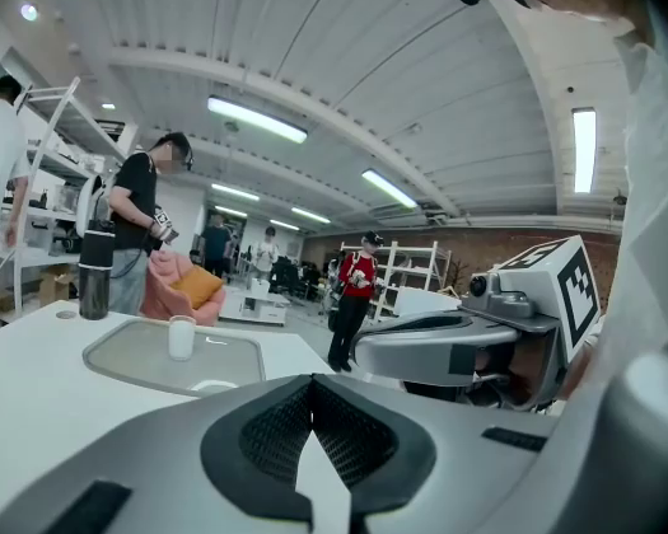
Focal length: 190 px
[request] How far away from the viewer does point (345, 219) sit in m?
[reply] 5.79
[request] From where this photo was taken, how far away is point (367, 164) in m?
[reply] 3.13
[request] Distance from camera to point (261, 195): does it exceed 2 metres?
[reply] Yes
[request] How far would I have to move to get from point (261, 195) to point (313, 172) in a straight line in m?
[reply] 2.25
